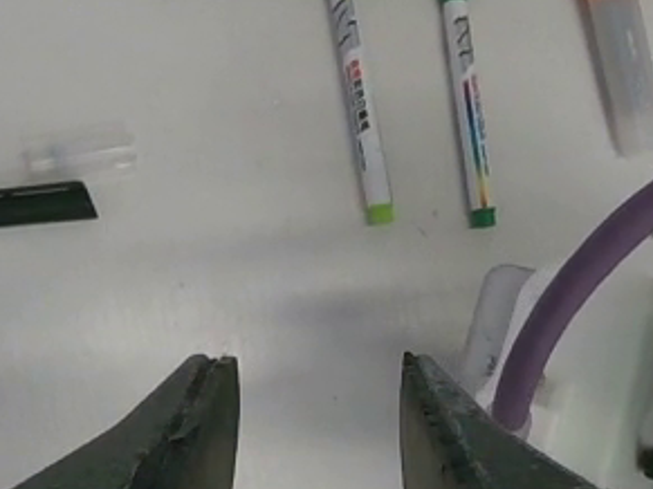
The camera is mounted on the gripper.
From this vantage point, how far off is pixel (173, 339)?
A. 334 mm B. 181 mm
A. 334 mm
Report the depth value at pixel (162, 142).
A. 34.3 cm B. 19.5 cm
A. 34.3 cm
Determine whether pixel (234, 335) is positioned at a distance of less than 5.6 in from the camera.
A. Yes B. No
B. No
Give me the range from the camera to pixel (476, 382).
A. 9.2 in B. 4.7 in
A. 9.2 in
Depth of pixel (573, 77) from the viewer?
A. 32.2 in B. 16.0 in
B. 16.0 in
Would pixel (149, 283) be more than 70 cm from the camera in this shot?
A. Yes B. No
B. No
